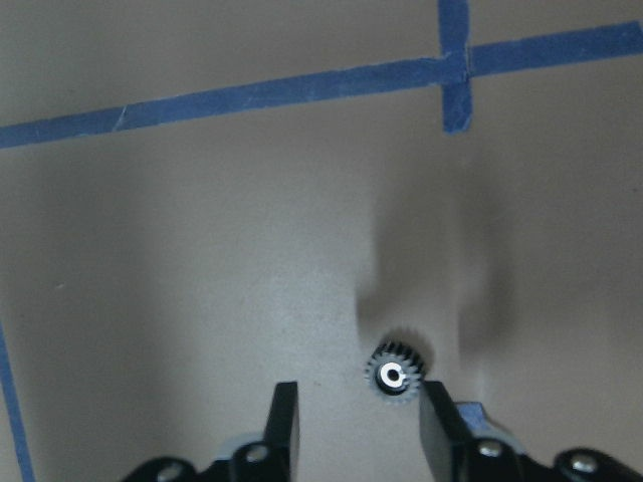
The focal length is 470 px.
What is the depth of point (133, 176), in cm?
20.6
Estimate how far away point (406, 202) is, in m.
0.173
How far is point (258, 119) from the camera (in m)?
0.183
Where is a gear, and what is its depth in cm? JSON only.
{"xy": [394, 374], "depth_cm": 18.3}
